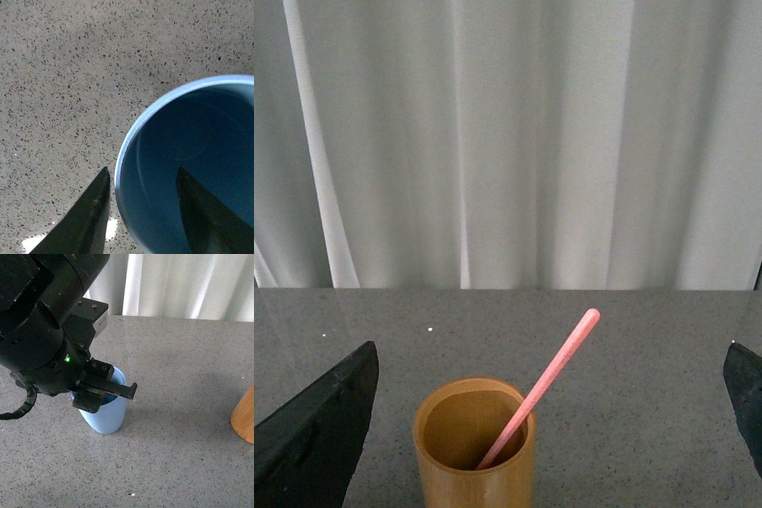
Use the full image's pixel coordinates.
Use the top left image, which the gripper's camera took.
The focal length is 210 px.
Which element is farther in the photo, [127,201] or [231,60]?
[231,60]

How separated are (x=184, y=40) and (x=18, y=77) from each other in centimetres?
14.6

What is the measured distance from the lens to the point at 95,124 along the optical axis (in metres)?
0.184

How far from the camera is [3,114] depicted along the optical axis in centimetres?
18.7

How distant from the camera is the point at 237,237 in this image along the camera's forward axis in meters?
0.061

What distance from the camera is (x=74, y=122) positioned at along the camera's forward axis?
18.5 cm

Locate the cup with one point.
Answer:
[237, 147]

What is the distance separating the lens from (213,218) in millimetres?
68

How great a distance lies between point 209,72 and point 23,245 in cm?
23.4

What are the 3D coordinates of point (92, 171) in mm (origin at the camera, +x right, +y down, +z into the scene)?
(-31, 40, 189)

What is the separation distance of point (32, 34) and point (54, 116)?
0.073 meters

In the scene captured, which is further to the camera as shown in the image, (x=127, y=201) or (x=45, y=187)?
(x=45, y=187)

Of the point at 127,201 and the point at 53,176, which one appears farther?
the point at 53,176

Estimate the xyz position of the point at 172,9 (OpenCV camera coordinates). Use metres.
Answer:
(0.037, -0.096, 0.173)

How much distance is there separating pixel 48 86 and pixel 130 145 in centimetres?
13.3

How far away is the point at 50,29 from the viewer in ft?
0.589

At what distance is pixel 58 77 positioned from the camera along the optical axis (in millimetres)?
182

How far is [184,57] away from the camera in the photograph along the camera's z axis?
0.176 metres
